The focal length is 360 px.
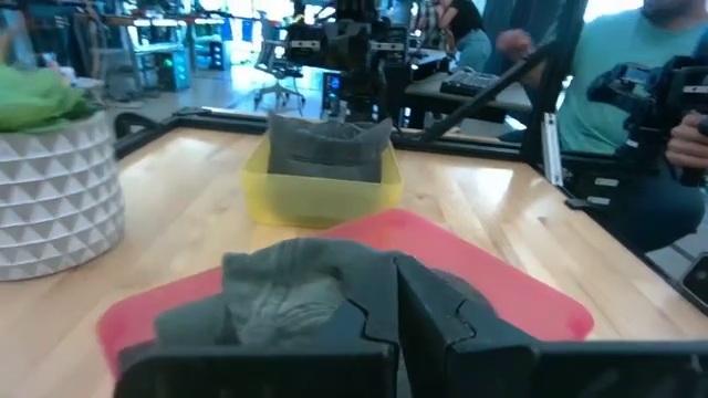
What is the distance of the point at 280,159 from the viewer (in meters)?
0.473

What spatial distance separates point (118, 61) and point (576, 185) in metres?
4.835

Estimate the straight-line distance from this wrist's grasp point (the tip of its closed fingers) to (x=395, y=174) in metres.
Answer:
0.335

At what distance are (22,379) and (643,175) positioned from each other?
0.975 metres

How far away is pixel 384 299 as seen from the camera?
7.5cm

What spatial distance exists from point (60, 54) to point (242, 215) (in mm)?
4609

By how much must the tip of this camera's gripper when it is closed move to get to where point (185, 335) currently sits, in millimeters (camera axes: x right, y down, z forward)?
(-93, 45, 63)

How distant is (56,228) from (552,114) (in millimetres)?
770

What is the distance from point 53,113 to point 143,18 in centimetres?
498.2

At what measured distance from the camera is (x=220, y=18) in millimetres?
4668

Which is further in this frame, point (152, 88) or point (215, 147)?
point (152, 88)

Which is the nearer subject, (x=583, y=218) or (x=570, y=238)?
(x=570, y=238)

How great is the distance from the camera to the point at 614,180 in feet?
2.442

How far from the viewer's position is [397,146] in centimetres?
73.0

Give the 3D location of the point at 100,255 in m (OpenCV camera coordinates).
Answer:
(-0.244, 0.051, 0.337)

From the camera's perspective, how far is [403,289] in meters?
0.086

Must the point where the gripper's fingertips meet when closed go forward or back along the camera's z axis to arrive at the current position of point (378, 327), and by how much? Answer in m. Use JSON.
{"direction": "back", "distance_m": 0.047}

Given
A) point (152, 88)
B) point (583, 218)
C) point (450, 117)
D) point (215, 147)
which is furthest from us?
point (152, 88)

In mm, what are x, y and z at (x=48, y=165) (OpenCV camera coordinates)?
(-241, -29, 276)

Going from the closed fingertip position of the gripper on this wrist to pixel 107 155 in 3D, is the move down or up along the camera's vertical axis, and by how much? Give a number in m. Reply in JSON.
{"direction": "up", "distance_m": 0.063}

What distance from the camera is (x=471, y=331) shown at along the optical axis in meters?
0.061

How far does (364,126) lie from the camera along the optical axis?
558 millimetres

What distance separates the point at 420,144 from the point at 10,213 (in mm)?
619

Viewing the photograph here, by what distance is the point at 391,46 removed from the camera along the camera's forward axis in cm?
52.9

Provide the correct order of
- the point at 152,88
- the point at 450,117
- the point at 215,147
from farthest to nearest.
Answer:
the point at 152,88 > the point at 450,117 > the point at 215,147

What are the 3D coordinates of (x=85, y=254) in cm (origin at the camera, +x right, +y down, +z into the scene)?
(-24.5, 4.7, 32.1)

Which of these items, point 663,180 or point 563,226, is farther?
point 663,180
